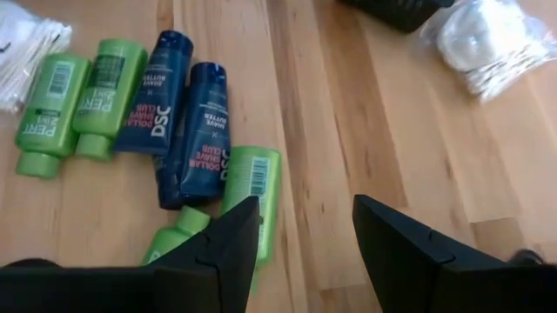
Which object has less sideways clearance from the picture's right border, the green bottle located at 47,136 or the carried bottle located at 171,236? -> The carried bottle
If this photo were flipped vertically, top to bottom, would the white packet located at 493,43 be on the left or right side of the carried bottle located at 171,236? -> Right
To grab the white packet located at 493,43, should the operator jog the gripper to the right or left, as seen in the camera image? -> Right
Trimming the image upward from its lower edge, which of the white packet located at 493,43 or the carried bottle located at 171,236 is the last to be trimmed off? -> The white packet
